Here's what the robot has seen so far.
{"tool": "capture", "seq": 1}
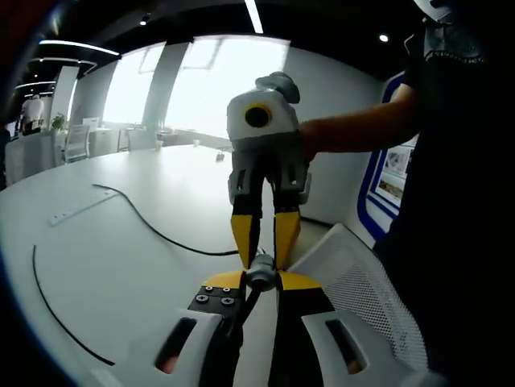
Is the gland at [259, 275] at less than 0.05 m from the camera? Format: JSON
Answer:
{"estimate": false}
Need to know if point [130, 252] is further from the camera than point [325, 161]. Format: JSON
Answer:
{"estimate": false}
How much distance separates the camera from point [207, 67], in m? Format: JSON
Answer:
{"estimate_m": 2.211}
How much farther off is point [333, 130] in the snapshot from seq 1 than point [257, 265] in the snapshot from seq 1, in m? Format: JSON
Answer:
{"estimate_m": 0.147}
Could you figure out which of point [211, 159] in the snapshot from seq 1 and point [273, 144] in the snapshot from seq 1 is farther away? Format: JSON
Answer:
{"estimate": "point [211, 159] in the snapshot from seq 1"}
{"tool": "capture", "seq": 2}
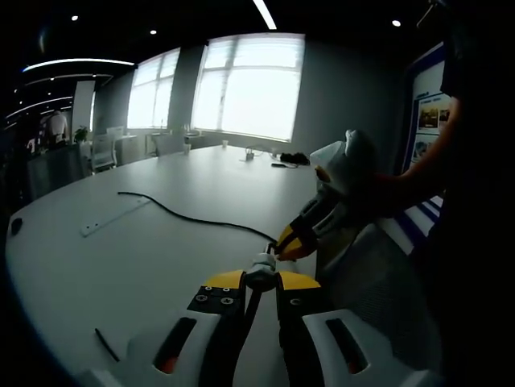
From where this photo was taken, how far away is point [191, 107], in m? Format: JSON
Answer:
{"estimate_m": 2.717}
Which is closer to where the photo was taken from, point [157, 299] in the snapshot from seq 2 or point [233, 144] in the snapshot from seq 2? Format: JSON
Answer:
{"estimate": "point [157, 299] in the snapshot from seq 2"}
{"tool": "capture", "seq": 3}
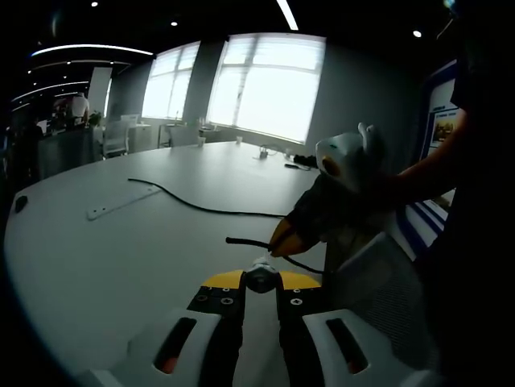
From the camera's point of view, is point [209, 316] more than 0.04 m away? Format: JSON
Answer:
{"estimate": true}
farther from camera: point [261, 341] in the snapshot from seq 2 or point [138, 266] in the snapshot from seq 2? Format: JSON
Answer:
{"estimate": "point [138, 266] in the snapshot from seq 2"}
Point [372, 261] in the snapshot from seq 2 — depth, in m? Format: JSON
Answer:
{"estimate_m": 0.238}
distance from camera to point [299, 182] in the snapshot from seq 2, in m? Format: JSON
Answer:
{"estimate_m": 1.011}
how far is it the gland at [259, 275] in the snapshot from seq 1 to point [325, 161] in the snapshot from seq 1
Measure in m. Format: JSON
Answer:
{"estimate_m": 2.298}
